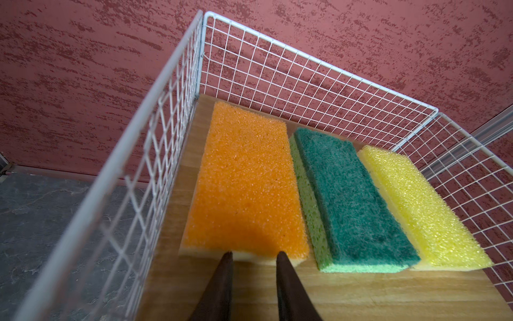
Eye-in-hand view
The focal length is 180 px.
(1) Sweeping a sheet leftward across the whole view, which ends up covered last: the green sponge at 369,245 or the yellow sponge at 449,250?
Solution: the green sponge
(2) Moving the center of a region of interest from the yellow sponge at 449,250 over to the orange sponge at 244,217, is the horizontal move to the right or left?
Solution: left
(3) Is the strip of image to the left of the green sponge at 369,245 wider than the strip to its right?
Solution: yes
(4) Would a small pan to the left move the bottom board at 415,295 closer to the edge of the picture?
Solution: yes
